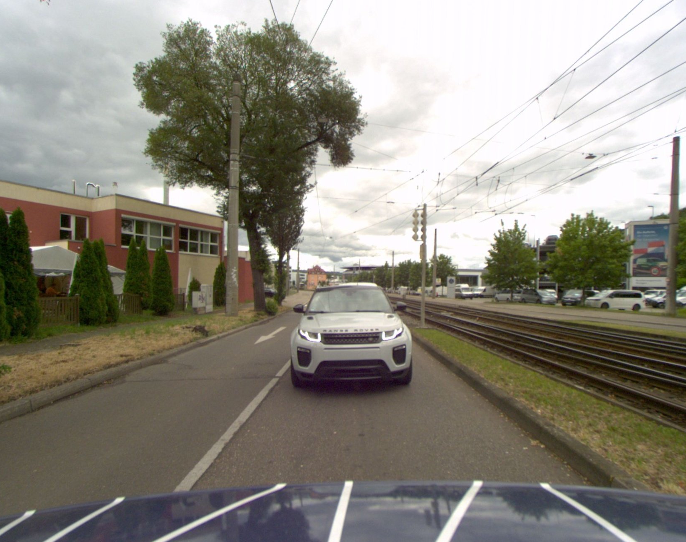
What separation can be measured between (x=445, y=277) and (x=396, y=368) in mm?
63910

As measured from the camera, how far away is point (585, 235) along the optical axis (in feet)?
106

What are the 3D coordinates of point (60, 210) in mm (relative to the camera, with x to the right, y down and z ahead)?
(-16764, -3505, 23197)

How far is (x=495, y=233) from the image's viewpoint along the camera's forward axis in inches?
1806

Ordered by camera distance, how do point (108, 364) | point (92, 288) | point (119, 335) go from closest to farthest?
point (108, 364), point (119, 335), point (92, 288)

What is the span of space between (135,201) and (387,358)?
24.4 metres

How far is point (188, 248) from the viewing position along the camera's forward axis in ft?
96.5

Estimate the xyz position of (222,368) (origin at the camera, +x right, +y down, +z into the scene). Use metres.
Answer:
(-2.62, 2.14, 8.28)

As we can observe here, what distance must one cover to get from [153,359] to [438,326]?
1124cm

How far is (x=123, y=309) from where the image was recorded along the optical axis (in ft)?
52.0

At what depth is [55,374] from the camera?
6.61 metres

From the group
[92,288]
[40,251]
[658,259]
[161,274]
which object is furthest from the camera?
[658,259]

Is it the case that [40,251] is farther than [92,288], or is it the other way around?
[40,251]

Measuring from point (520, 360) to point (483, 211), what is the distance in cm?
1363

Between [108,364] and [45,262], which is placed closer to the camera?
[108,364]

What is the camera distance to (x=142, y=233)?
25.4m

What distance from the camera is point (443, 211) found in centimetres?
2035

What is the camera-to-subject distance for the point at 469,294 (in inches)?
2769

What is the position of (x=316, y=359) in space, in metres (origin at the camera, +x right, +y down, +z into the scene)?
(-0.35, 1.22, 5.19)

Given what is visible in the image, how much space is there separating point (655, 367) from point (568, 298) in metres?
35.1

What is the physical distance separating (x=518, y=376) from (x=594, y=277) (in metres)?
32.2

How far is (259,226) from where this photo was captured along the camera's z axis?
20.8 meters

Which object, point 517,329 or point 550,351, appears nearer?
point 550,351
